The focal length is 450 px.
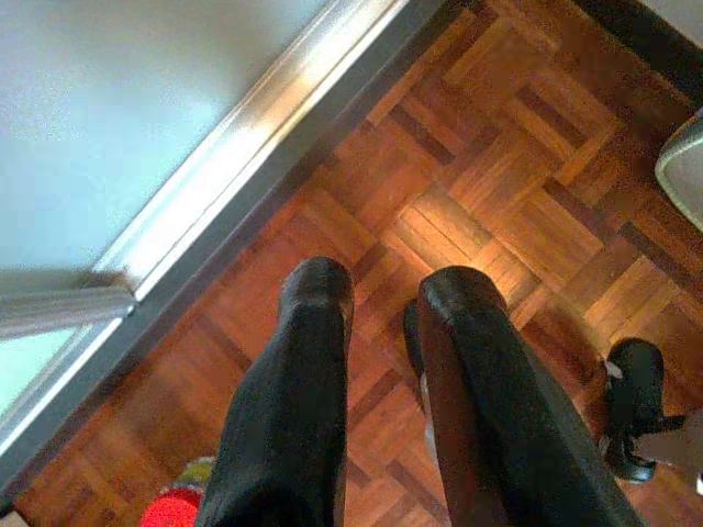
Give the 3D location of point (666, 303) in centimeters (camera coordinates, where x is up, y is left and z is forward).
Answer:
(-6.0, -45.8, 65.5)

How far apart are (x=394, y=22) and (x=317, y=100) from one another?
0.490 ft

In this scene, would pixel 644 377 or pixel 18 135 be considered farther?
pixel 644 377

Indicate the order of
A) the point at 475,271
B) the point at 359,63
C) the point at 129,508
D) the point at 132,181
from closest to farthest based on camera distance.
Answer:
the point at 475,271 < the point at 132,181 < the point at 359,63 < the point at 129,508

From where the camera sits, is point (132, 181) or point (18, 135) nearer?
point (18, 135)

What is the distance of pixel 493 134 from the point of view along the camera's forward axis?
2.233 feet

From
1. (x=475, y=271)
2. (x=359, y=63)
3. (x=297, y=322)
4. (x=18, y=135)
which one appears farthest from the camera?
(x=359, y=63)

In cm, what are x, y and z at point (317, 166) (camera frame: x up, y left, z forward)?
(15.2, 5.8, 70.3)

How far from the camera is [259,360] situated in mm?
69

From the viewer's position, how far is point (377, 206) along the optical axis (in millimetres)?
695

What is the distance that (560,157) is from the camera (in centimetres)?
67.0

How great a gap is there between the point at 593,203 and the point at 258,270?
52.0 cm

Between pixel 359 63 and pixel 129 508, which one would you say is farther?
pixel 129 508

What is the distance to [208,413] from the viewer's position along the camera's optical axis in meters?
0.717

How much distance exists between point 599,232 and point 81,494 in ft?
3.051

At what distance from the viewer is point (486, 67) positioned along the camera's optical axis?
0.684m

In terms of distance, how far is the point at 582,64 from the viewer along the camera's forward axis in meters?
0.668

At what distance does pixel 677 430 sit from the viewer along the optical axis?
1.742 ft

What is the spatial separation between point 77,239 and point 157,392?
0.320 meters

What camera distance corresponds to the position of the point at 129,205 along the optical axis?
1.770 ft

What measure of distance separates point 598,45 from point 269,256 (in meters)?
0.591

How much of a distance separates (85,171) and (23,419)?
16.81 inches

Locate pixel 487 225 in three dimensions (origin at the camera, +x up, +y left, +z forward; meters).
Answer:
(0.057, -0.201, 0.680)
